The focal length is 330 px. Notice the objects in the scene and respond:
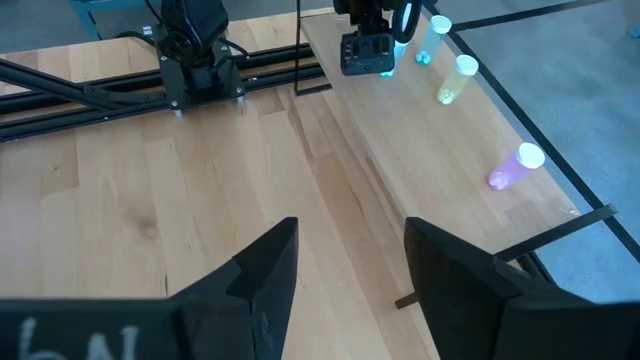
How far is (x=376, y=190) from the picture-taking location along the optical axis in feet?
1.68

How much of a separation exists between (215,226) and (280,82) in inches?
11.40

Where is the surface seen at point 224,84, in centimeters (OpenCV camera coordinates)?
(-16.1, -15.9, 54.7)

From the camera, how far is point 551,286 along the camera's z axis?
0.201ft

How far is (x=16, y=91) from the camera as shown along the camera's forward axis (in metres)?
0.52

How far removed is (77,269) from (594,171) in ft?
7.46

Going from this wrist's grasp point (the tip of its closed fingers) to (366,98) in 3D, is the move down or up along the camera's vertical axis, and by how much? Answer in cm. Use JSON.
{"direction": "up", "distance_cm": 11.8}

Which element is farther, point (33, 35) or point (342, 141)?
point (33, 35)

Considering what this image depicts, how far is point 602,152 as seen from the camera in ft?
5.95

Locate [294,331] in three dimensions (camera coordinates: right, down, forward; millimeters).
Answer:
(-30, 194, 401)

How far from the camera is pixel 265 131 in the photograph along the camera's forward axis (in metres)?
0.54

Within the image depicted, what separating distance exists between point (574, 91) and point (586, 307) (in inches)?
103.86

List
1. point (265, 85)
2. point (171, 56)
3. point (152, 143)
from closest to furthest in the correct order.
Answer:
point (171, 56), point (152, 143), point (265, 85)

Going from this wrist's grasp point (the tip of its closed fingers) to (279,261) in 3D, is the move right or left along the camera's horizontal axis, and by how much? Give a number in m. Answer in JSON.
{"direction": "left", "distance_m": 0.020}

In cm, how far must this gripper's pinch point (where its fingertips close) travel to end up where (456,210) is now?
27.2

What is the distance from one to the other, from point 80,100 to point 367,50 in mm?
423

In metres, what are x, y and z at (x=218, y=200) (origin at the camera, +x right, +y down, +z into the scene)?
(-0.148, 0.035, 0.475)

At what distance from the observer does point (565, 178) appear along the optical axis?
169.4 cm

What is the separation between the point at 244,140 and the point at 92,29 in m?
1.52

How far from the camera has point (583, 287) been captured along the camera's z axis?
1399 millimetres

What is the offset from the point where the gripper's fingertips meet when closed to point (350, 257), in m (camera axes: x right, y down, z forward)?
(0.035, 0.096, 0.346)

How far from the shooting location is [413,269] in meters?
0.10

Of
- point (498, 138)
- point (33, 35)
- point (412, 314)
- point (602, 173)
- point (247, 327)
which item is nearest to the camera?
point (247, 327)

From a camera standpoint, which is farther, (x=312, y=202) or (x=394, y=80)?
(x=312, y=202)

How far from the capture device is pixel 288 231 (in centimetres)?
9.0

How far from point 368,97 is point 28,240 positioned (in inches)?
19.05

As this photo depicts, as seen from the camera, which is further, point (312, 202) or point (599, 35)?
point (599, 35)
